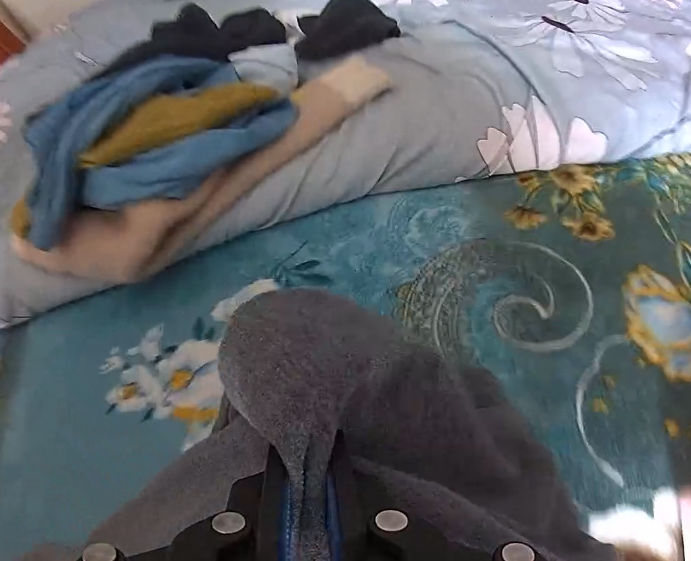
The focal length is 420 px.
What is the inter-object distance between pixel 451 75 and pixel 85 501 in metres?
0.524

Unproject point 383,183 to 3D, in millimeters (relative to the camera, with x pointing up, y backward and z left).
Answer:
(83, -343, -33)

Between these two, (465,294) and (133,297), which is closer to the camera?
(465,294)

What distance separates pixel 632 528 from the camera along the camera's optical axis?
0.163 m

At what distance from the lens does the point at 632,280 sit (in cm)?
24.7

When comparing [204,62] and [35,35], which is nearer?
[204,62]

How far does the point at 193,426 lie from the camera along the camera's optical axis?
11.37 inches

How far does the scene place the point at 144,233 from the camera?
0.324 meters

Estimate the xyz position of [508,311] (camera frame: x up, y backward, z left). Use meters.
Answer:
(-0.018, -0.265, -0.111)

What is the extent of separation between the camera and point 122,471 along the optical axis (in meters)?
0.283

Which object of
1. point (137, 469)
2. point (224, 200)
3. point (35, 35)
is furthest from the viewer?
point (35, 35)

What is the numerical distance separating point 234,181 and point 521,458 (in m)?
0.310

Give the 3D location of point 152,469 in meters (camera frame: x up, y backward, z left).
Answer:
(-0.148, -0.277, 0.153)

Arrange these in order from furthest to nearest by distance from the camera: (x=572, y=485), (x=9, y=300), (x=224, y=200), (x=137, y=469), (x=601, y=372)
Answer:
(x=9, y=300) > (x=224, y=200) > (x=137, y=469) > (x=601, y=372) > (x=572, y=485)

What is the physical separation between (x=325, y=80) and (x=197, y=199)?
0.175m

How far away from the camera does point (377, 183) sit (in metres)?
0.345

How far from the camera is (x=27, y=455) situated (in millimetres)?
323

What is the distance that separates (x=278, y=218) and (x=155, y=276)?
14.5 cm

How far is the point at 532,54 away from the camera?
328 mm

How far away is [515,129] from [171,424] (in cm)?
37.6

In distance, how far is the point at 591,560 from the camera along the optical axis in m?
0.119

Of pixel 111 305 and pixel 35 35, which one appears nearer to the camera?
pixel 111 305

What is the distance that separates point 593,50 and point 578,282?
26.0cm
